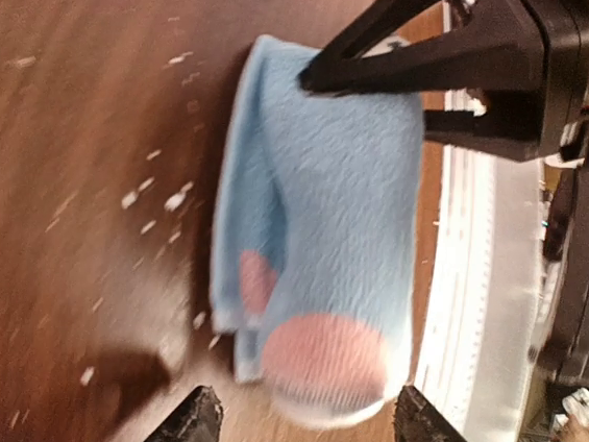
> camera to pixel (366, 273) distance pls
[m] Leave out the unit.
0.099
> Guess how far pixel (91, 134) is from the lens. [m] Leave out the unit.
0.091
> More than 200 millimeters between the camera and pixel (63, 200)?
no
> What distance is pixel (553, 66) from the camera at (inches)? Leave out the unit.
2.7
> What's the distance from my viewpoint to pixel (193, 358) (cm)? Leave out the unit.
11.1
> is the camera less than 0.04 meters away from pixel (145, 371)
no
